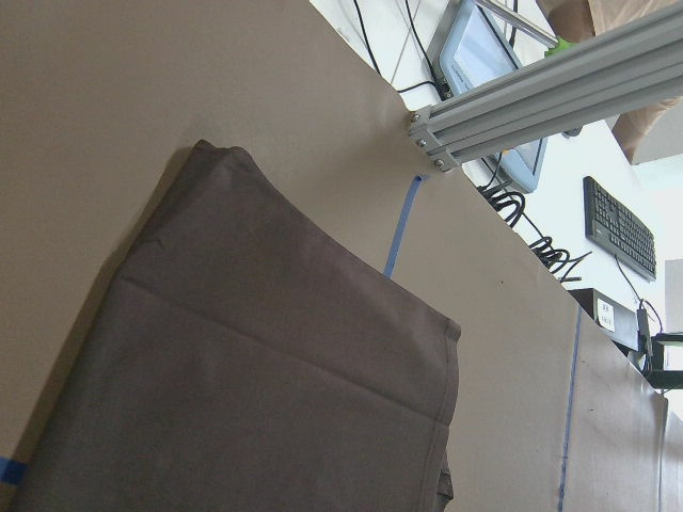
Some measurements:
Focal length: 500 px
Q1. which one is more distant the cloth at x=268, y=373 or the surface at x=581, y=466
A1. surface at x=581, y=466

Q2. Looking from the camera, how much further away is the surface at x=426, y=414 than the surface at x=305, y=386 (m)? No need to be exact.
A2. 0.09

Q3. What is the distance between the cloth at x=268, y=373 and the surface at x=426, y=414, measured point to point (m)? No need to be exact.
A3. 0.18

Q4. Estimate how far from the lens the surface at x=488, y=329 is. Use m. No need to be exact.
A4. 0.57

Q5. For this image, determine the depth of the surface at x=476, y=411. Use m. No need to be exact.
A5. 0.53

